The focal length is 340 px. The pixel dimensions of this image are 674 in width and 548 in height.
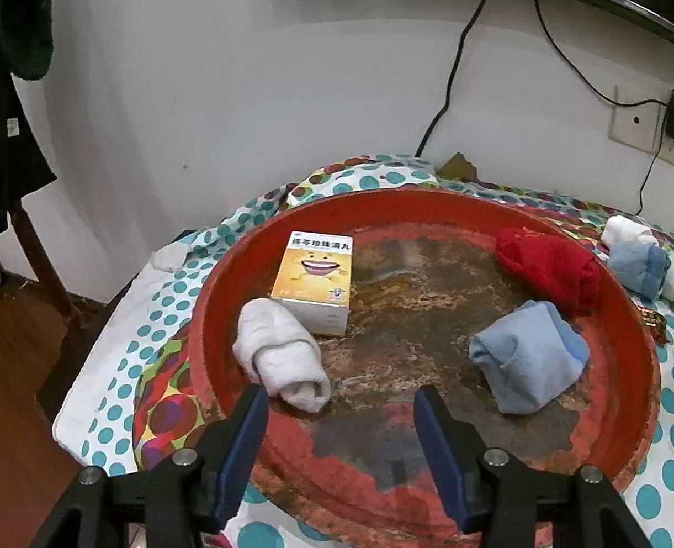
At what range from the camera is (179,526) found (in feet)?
0.157

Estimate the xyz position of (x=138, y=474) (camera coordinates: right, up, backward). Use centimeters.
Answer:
(-5.2, -5.1, -6.6)

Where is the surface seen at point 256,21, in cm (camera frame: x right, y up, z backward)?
(-12.6, 40.3, -41.6)

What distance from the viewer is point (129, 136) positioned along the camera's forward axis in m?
0.612

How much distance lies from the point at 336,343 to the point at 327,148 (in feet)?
1.276

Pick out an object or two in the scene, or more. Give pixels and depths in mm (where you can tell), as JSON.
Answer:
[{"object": "red tray", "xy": [643, 361]}, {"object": "white sock", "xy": [282, 354], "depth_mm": 177}]

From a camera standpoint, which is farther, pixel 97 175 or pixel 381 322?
pixel 97 175

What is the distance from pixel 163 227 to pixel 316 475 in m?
0.752

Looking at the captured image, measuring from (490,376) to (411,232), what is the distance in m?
0.197

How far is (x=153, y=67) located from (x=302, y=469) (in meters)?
0.705

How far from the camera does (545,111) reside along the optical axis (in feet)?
1.237

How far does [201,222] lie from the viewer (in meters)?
0.696

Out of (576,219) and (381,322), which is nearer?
(381,322)

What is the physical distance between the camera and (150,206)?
28.19 inches

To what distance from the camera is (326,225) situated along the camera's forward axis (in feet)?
1.089

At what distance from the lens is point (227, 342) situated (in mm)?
219

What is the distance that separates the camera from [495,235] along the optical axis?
1.062 ft
